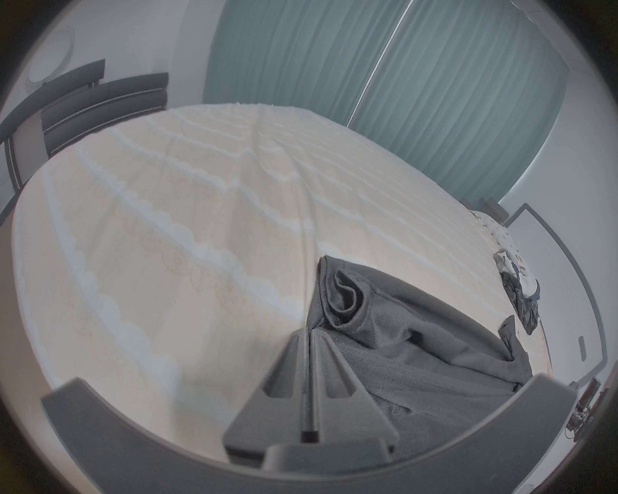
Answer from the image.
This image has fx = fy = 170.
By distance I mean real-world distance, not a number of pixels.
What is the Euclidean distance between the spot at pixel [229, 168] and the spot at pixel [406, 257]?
10 inches
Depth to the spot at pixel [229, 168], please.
7 inches
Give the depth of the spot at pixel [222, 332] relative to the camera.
3 inches
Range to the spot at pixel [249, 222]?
6 inches
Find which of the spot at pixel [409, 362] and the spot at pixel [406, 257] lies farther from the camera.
the spot at pixel [406, 257]
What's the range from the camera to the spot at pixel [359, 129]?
48 inches
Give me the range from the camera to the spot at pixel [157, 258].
4 inches
